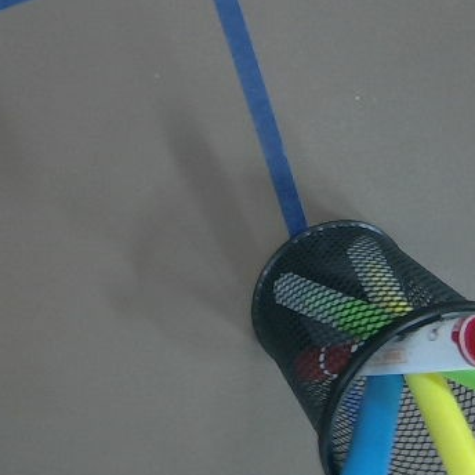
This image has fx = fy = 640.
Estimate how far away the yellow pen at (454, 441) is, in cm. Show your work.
Actual size ≈ 1.4 cm
Edge pixels: (438, 449), (472, 433)
Size in pixels = √((472 − 438)² + (449 − 433)²) = 38 px
Distance = focal length × actual size ÷ size in pixels = 640 × 1.4 ÷ 38 = 23.6 cm
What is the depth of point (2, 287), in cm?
27.4
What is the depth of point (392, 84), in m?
0.291
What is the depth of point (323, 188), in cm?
29.7
